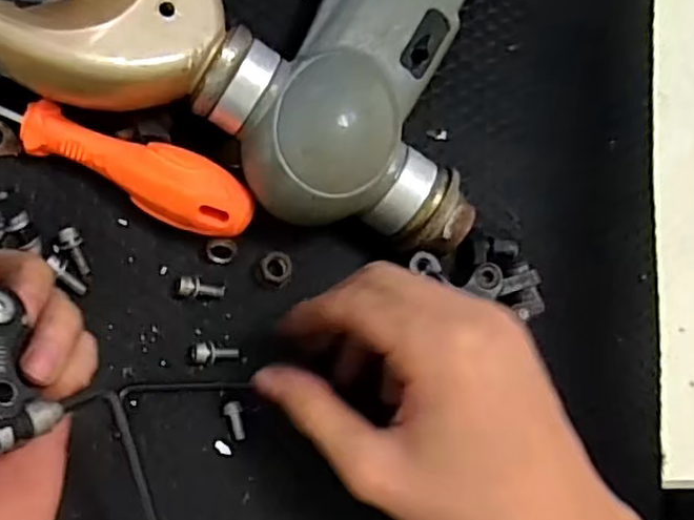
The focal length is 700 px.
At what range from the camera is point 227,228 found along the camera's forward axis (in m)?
0.31

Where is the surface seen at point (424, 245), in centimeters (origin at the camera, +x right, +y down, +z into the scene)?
(3.3, -0.6, 33.4)

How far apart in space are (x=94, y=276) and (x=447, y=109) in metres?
0.20

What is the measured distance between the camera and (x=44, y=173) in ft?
1.01

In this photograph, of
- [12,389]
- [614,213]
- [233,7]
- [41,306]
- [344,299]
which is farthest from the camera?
[614,213]

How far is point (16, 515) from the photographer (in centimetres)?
20.9

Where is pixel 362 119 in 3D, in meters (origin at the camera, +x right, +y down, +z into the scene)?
(0.004, -0.059, 0.312)

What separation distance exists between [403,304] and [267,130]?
0.317 ft

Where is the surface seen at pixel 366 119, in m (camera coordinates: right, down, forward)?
(0.006, -0.059, 0.312)

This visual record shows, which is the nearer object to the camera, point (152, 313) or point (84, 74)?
point (84, 74)

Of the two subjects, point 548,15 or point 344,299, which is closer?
point 344,299

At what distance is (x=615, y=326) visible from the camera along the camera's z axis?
37.8 centimetres

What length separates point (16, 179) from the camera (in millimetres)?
303

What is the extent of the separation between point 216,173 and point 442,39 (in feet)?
0.40

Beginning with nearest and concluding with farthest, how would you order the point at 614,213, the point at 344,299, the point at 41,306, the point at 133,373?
the point at 41,306 → the point at 344,299 → the point at 133,373 → the point at 614,213

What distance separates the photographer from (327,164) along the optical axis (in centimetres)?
29.9

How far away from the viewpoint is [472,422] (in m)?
0.24

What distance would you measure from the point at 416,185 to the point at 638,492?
0.20 metres

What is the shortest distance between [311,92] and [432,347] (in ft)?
0.41

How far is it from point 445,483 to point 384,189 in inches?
5.19

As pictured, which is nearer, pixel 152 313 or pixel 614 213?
pixel 152 313

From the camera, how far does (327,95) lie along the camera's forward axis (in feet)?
1.01

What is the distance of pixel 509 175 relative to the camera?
1.247 ft
